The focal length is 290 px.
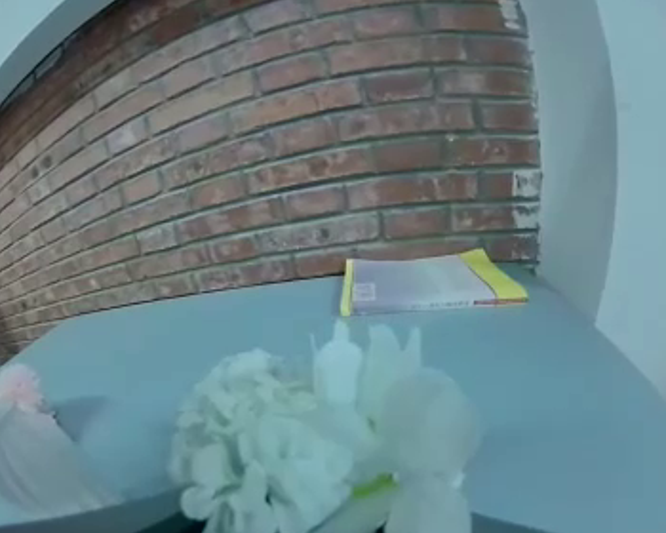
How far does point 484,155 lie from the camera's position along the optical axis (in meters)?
0.491

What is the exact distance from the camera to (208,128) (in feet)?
1.696

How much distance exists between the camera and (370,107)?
1.606 ft

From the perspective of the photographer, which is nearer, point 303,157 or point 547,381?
point 547,381

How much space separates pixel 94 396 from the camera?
0.278 m

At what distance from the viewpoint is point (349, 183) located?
53.1cm

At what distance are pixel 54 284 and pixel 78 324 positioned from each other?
0.677ft

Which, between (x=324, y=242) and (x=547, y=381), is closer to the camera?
(x=547, y=381)

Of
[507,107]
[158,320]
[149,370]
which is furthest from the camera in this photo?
[158,320]

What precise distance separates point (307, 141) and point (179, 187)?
0.897 feet

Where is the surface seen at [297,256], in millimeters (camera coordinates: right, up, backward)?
(-69, 22, -577)

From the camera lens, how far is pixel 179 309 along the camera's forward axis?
54.5cm

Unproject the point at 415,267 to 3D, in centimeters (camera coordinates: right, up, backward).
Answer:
(14.4, 0.1, -50.8)

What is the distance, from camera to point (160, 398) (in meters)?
0.265

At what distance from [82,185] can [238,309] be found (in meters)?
0.527

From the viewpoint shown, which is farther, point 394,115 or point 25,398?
point 394,115

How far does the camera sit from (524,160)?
484mm

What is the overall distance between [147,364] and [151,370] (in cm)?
2.4

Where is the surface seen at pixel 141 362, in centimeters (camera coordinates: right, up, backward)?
(-28.3, -13.2, -35.1)

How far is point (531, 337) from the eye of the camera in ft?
0.953

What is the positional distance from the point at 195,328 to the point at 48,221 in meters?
0.630

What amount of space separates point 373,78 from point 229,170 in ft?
0.993

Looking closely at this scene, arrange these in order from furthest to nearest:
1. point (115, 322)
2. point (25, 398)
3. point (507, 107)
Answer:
point (115, 322) → point (507, 107) → point (25, 398)
